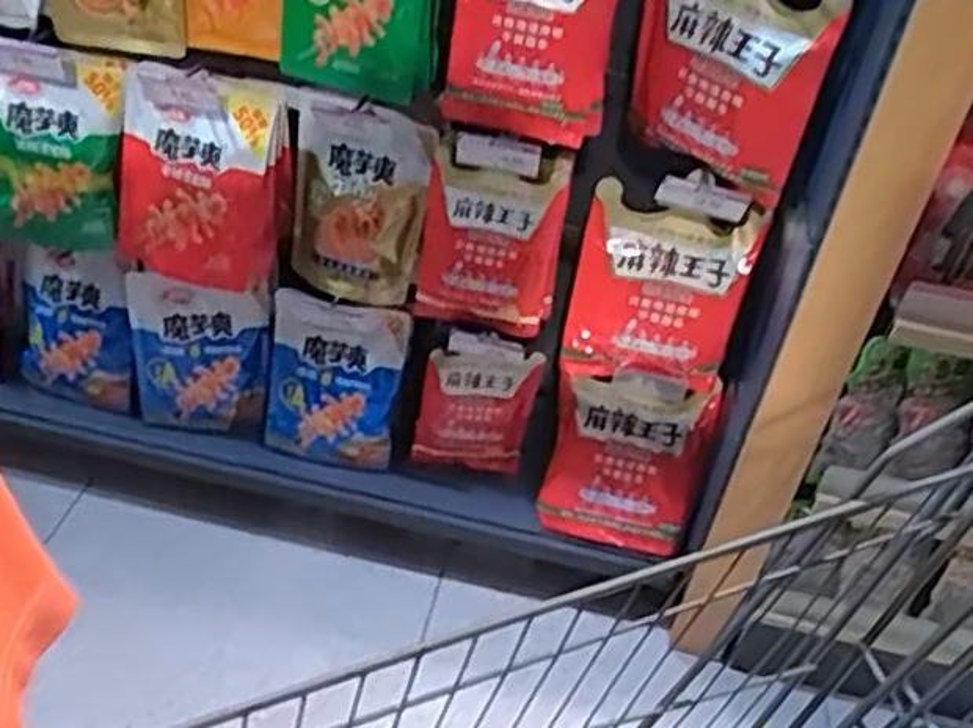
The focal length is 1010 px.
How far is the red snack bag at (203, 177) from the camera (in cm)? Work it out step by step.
Edge pixels: (206, 71), (207, 287)
Real span ≈ 28.8 cm
Span in the image = √((207 − 206)² + (287 − 71)²) = 216 px
Depth = focal length × real span ÷ span in the image = 1010 × 28.8 ÷ 216 = 134.7 cm
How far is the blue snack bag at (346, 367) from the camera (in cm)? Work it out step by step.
Edge pixels: (344, 304), (318, 461)
Real span ≈ 22.8 cm
Span in the image = √((344 − 318)² + (461 − 304)²) = 159 px
Depth = focal length × real span ÷ span in the image = 1010 × 22.8 ÷ 159 = 144.8 cm
